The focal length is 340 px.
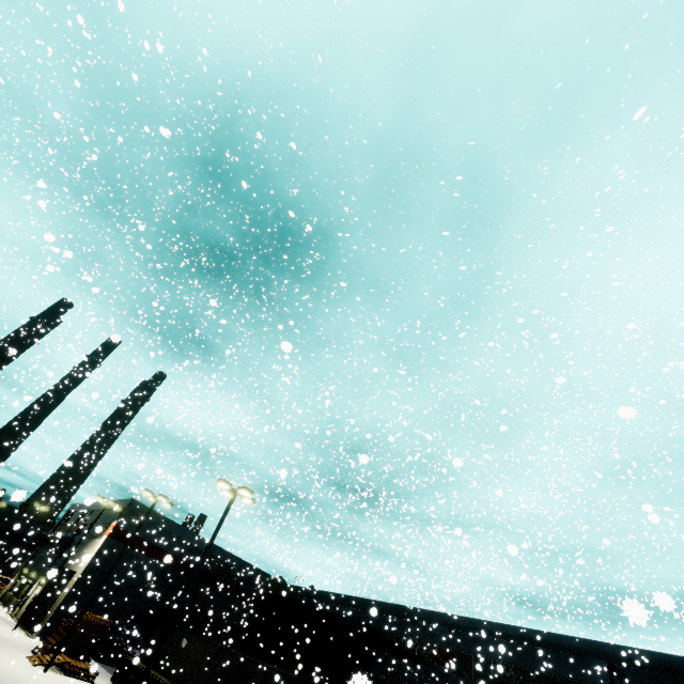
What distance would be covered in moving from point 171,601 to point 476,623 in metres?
28.4

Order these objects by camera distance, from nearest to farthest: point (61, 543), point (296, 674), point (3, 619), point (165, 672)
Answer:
point (296, 674) → point (165, 672) → point (3, 619) → point (61, 543)

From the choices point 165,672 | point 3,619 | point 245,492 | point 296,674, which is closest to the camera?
point 245,492

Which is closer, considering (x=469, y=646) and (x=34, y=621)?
(x=469, y=646)

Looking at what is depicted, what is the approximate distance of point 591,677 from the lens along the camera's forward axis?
72.4 feet

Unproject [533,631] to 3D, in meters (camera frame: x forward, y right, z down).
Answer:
(25.30, 14.19, 21.38)

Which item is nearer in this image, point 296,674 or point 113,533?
point 296,674

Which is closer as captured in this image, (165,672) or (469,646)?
(165,672)

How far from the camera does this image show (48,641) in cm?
2330

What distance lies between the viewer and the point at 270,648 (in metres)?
26.0

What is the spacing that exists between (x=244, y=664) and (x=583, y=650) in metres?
22.4

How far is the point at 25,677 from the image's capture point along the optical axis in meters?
17.0

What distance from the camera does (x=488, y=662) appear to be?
2595cm

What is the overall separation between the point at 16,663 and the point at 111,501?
13.8 metres

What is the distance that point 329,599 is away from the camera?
3753cm

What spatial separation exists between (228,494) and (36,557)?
41258 mm

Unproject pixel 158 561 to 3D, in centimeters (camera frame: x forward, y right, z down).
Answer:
(3381, -1812, 2171)

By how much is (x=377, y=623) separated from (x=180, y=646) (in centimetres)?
1766

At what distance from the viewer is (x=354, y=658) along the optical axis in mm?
26250

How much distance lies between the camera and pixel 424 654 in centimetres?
2884

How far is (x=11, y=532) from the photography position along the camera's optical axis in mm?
69000

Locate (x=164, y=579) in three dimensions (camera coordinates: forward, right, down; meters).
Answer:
(33.69, -17.53, 23.42)

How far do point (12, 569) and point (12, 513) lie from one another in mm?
17786
